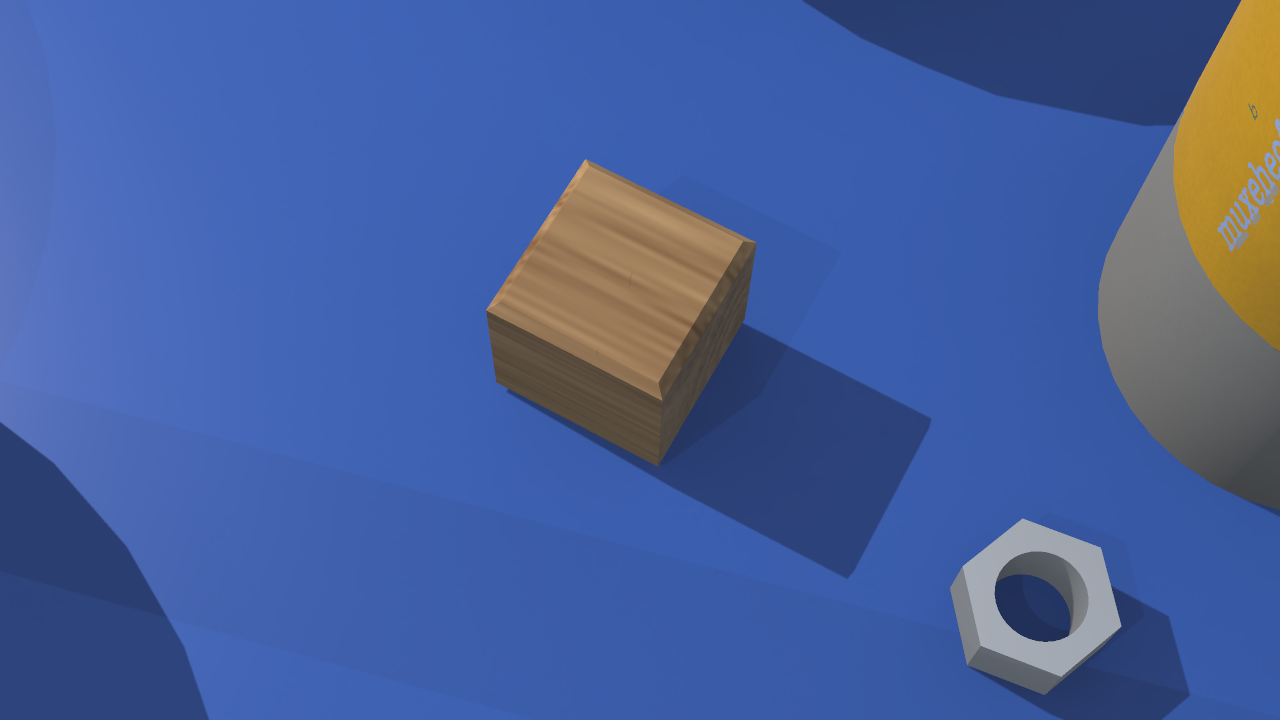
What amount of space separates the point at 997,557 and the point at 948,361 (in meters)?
0.035

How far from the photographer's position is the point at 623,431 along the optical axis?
0.252m

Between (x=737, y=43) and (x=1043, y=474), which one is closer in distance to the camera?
(x=1043, y=474)

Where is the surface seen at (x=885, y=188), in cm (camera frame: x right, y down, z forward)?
(3.8, -2.7, 27.8)

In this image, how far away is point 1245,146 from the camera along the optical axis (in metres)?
0.209

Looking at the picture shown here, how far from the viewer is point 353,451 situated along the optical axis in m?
0.259

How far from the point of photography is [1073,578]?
9.64 inches

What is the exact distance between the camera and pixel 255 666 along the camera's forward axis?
0.246 meters

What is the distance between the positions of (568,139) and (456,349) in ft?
0.130

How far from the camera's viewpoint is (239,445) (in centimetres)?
25.9

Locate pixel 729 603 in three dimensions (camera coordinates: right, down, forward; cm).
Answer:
(1.2, 3.4, 25.0)

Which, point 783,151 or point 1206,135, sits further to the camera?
point 783,151

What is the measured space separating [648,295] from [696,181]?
43 mm

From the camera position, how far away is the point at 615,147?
28.1 centimetres

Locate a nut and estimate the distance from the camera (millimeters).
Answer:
(1059, 569), 247 millimeters

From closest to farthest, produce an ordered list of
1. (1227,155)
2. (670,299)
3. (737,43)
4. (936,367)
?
(1227,155)
(670,299)
(936,367)
(737,43)

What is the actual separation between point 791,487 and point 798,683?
29mm

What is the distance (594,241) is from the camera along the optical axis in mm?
243
